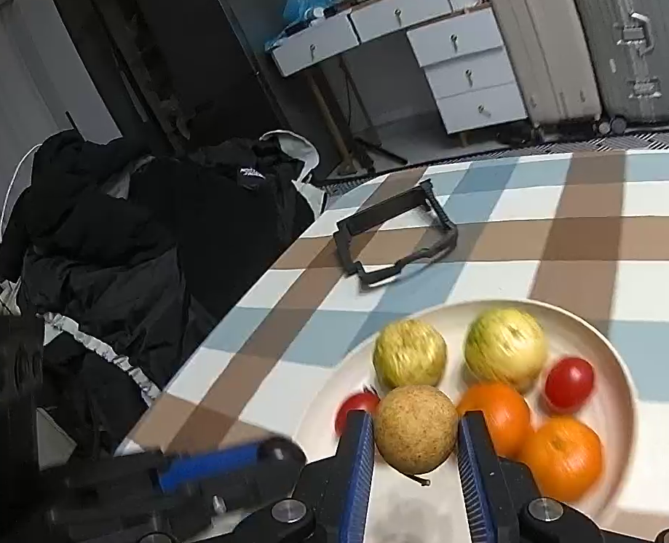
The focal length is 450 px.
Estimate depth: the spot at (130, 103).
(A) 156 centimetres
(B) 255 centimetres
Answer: (B)
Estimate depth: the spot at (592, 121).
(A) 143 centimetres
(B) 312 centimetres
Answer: (A)
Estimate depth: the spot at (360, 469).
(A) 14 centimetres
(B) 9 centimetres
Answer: (B)
